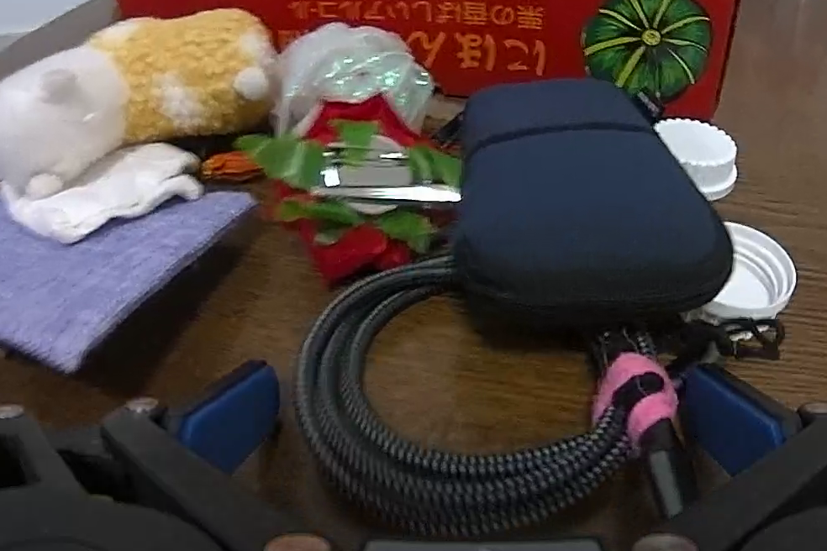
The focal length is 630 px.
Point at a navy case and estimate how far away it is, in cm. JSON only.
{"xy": [582, 225], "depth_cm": 15.1}
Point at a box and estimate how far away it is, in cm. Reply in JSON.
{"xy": [648, 21], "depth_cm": 25.9}
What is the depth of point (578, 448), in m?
0.120
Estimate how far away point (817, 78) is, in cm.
35.2
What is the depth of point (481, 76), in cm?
29.0
